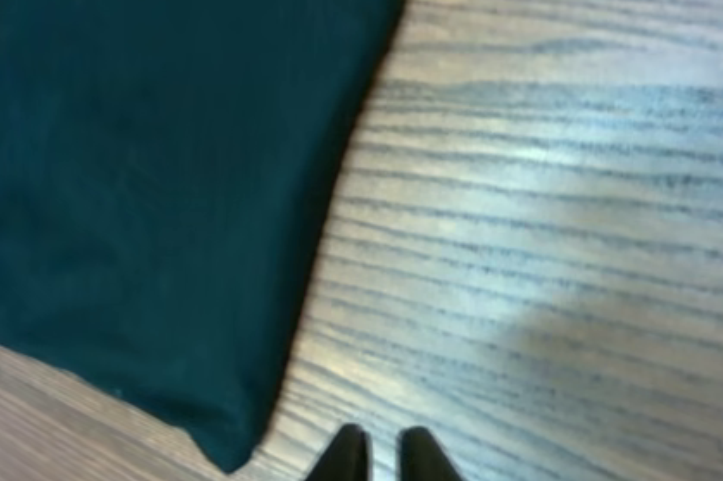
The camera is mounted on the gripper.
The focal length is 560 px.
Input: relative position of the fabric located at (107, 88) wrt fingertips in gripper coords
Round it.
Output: To get to the fabric located at (107, 88): 5 inches to the left, 1 inch up and 6 inches forward.
